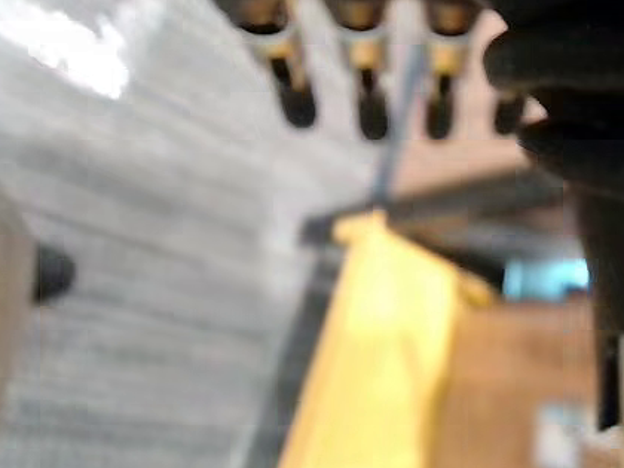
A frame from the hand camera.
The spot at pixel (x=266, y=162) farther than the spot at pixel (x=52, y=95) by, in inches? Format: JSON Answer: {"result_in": 4.3}
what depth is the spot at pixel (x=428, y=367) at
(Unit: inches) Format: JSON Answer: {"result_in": 20.8}
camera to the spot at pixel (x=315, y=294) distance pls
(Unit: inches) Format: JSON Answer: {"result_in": 27.4}
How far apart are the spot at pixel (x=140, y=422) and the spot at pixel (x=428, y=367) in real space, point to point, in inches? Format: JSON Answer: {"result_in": 13.5}
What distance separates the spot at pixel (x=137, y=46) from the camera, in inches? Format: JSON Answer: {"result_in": 24.6}
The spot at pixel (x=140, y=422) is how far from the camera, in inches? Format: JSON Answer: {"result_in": 22.5}
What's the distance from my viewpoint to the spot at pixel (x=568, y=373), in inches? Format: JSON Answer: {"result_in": 15.9}
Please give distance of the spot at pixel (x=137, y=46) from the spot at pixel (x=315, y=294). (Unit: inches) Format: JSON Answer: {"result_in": 16.2}
